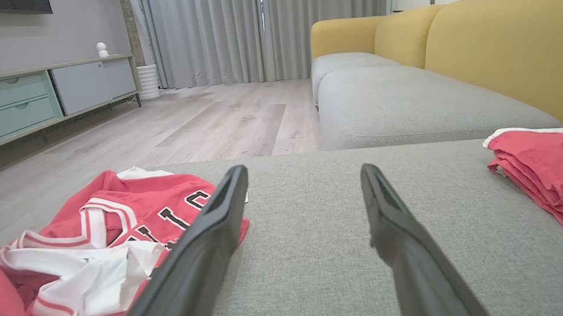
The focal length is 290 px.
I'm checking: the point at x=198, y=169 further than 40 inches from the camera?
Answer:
No
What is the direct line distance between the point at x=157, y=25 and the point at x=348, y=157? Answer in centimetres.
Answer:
392.9 centimetres
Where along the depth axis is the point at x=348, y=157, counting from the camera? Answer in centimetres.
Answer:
45.0 centimetres
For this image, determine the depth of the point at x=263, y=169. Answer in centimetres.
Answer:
44.3 centimetres
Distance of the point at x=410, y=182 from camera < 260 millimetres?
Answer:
No
